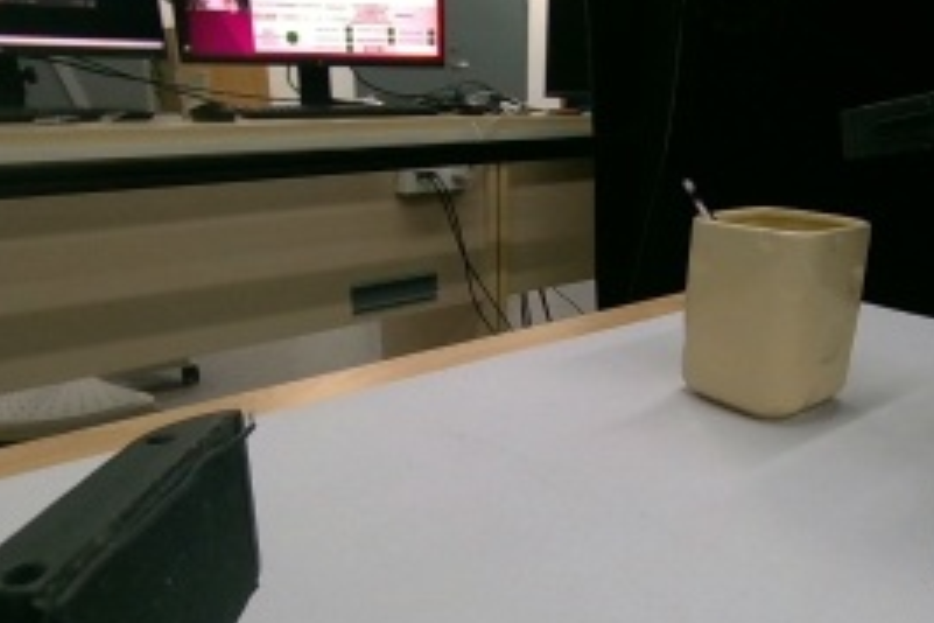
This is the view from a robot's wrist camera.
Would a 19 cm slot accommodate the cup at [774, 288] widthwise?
Yes
